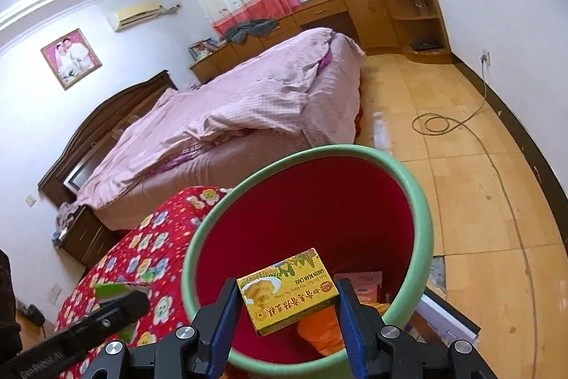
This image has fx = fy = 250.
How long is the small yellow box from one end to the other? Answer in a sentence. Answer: From one end to the other, the small yellow box is roughly 0.040 m.
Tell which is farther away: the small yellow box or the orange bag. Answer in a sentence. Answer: Checking the small yellow box against the orange bag, the farther from the camera turns out to be the orange bag.
